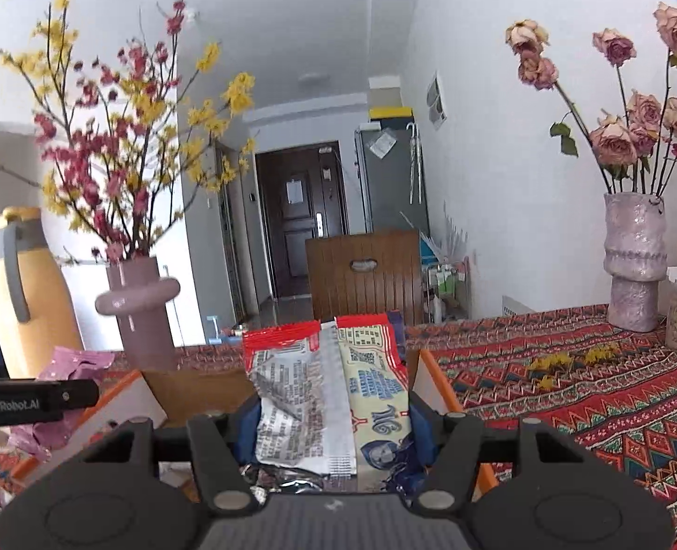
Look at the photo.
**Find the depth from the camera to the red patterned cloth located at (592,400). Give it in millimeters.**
~280 millimetres

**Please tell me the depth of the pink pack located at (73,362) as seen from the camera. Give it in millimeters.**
~178 millimetres

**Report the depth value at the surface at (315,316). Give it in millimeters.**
~1181 millimetres

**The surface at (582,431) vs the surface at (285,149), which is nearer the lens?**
the surface at (582,431)

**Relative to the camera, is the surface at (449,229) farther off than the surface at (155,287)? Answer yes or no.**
yes

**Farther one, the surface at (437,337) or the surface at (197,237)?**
the surface at (197,237)

